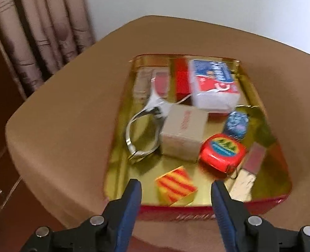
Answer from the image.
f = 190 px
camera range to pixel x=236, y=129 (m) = 0.21
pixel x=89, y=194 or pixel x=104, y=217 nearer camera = pixel x=104, y=217
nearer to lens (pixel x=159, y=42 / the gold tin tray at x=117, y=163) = gold tin tray at x=117, y=163
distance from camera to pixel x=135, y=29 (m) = 0.52
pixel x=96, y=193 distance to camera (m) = 0.22
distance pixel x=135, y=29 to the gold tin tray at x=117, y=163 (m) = 0.45
